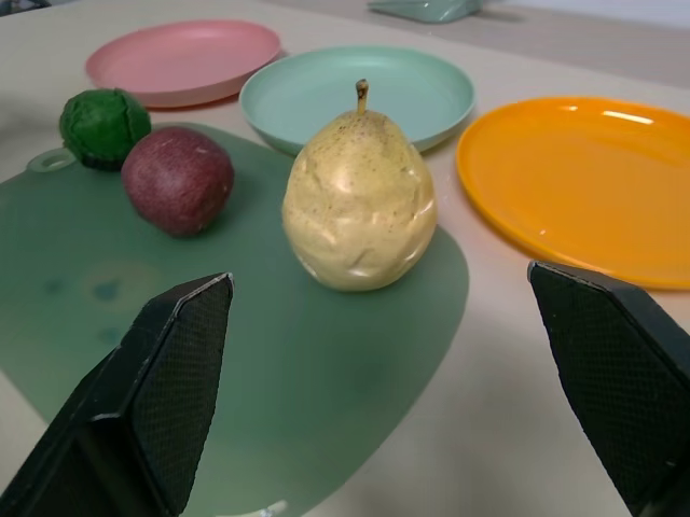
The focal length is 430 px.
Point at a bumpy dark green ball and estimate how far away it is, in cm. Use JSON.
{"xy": [104, 123], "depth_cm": 27.7}
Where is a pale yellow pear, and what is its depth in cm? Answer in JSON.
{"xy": [360, 215], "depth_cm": 17.4}
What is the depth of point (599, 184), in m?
0.283
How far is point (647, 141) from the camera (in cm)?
31.3
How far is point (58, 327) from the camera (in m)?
0.212
